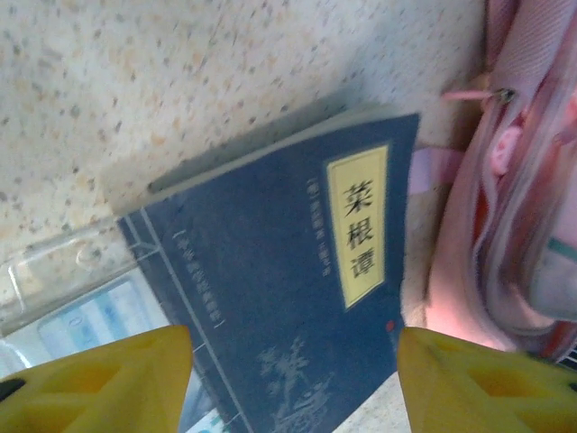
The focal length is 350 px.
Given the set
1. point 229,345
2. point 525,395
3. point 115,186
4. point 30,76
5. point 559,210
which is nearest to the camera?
point 525,395

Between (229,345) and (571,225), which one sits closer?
(229,345)

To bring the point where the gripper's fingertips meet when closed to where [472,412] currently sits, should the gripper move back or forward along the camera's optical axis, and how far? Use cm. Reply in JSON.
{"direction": "back", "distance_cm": 3.7}

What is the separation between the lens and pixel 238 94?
0.148 m

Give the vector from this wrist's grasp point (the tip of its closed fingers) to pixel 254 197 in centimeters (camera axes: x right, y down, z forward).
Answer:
(-1.5, -4.2, 4.9)

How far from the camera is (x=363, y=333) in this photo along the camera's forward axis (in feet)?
0.716

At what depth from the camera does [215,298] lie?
14.7cm

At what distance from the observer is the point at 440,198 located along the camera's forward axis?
276 mm

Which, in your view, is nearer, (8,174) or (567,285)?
(8,174)

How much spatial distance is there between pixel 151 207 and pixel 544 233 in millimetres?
269

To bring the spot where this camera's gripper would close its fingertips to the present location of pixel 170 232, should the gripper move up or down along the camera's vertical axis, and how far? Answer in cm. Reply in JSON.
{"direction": "up", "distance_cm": 2.8}

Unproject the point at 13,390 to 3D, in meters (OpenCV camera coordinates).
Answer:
(-0.048, 0.031, 0.061)

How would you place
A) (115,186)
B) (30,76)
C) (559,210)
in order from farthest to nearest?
(559,210), (115,186), (30,76)

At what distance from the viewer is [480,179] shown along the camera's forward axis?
23.5 cm

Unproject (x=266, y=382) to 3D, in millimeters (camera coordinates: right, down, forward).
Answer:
(-11, 85, 177)

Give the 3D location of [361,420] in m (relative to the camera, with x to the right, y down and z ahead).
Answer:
(0.060, 0.169, 0.287)

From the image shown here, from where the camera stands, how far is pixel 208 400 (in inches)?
6.68

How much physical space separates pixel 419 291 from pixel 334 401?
0.403 feet

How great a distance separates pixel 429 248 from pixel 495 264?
48 mm

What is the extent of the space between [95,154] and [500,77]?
0.237 m

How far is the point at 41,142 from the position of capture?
111 mm

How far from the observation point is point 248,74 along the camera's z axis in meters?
0.149

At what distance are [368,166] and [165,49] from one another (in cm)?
9.7

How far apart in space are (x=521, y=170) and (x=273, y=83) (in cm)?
19.4

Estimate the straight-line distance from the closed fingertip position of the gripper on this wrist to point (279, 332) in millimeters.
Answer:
85

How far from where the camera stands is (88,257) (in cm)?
12.7
